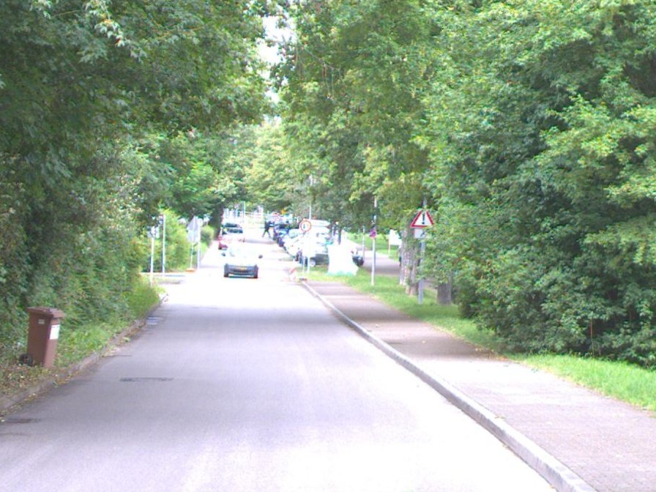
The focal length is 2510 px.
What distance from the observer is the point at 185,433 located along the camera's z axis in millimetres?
27364

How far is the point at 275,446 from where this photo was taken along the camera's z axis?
2493 cm

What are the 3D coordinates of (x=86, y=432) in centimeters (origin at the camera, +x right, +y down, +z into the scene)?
(-260, 200, 2719)

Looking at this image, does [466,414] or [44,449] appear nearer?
[44,449]

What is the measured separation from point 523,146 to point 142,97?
58.8ft

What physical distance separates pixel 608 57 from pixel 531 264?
158 inches

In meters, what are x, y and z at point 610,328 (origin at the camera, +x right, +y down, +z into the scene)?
(5.02, 1.46, 44.53)

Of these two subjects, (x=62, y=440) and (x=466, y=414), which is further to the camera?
(x=466, y=414)

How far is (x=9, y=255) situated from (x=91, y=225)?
646cm

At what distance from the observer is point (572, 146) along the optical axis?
1700 inches

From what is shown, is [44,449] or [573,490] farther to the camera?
[44,449]

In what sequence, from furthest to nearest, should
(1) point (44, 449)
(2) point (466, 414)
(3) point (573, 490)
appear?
1. (2) point (466, 414)
2. (1) point (44, 449)
3. (3) point (573, 490)

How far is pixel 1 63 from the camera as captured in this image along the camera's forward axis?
25896 millimetres

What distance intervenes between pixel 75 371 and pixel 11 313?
6151 millimetres

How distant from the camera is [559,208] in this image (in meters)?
45.0

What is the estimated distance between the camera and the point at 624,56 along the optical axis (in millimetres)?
43333

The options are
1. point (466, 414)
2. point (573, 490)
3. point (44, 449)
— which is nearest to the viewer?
point (573, 490)

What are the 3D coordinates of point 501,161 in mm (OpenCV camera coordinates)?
(3376, -1641, 48961)

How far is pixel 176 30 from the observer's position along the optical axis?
85.6 feet

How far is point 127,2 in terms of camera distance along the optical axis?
24715 millimetres

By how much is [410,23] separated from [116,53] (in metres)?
41.0

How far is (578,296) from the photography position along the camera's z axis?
4461 centimetres

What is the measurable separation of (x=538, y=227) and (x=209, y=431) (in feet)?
62.1
